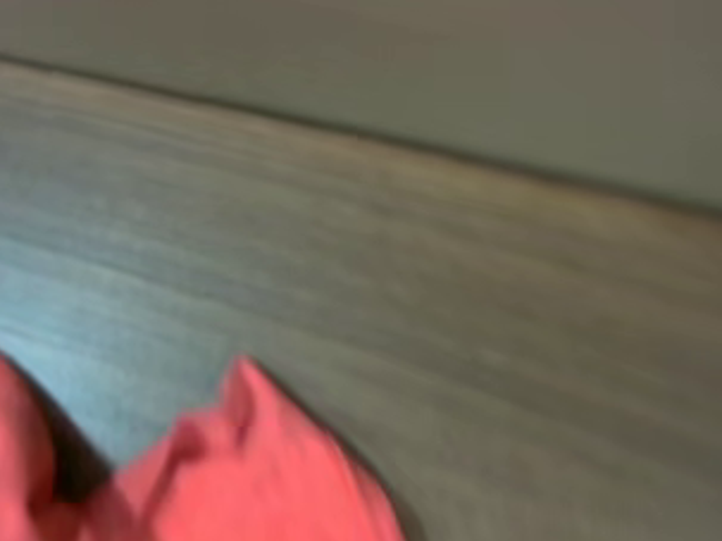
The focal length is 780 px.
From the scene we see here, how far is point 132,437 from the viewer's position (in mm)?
338

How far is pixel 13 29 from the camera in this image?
38.9 cm

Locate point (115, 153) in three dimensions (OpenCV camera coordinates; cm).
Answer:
(-12.4, -5.8, 39.3)

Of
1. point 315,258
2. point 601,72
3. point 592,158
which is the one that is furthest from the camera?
point 315,258

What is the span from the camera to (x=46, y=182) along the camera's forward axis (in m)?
0.39

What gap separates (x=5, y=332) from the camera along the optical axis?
36.4 centimetres

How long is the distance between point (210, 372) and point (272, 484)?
0.06m

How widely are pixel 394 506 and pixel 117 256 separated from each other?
177 millimetres

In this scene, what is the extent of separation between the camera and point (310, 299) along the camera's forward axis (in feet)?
1.15

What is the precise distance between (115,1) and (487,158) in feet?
0.58

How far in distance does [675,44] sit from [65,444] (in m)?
0.29

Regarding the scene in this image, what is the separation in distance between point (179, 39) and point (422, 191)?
0.422ft

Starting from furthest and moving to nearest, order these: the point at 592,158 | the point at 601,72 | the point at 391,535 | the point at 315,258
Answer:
the point at 315,258, the point at 592,158, the point at 391,535, the point at 601,72

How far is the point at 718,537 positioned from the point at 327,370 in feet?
0.56

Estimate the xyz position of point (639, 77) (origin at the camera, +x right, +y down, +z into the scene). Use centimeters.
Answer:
(9.7, -6.6, 27.3)

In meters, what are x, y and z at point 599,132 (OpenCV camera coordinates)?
(0.095, -0.055, 0.313)

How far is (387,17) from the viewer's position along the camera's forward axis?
11.29 inches

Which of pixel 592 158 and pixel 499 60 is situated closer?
pixel 499 60

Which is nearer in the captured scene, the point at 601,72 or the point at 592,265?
the point at 601,72

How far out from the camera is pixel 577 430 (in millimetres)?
317

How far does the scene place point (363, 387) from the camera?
13.15 inches

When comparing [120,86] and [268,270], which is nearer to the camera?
[268,270]

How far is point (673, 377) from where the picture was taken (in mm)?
320
